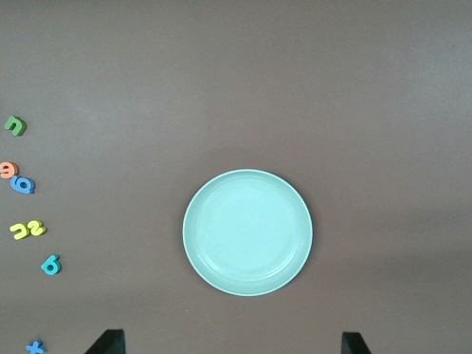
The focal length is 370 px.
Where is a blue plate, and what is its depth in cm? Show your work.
Location: (246, 223)
Edge pixels: (183, 232), (312, 232)
Size in pixels = 312 − 183 = 129 px
True size ≈ 19.8 cm
Depth = focal length × true size ÷ size in pixels = 370 × 19.8 ÷ 129 = 56.8 cm
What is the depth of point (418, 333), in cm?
60.9
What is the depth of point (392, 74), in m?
0.544
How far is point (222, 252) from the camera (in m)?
0.587
